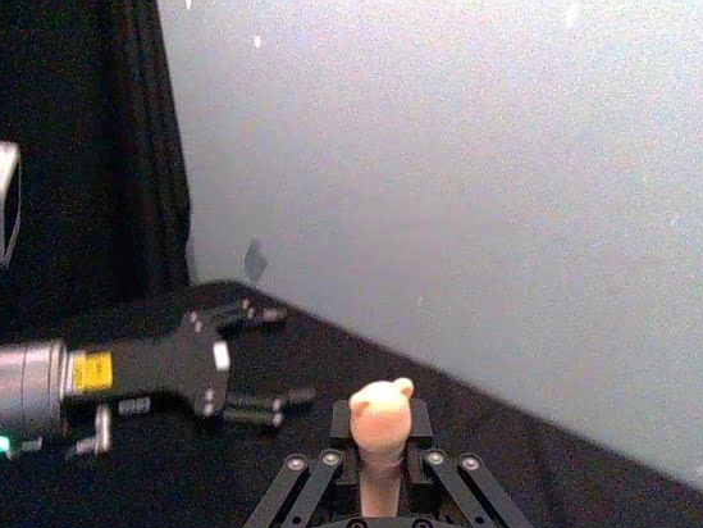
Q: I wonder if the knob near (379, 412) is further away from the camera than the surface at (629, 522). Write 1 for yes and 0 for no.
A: 0
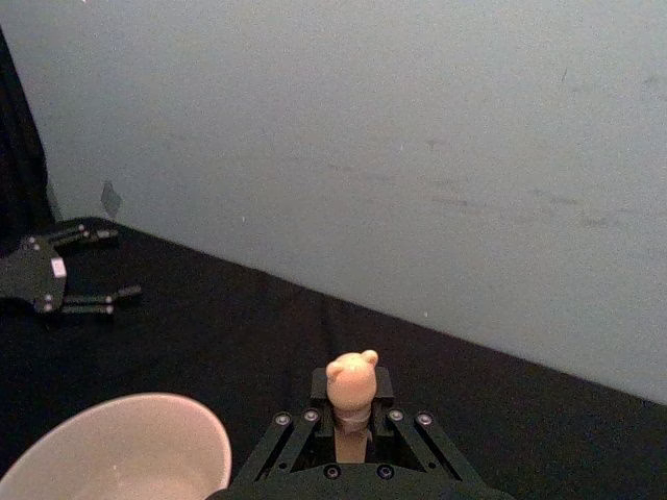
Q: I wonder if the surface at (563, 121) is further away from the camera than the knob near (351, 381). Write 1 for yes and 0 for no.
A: 1
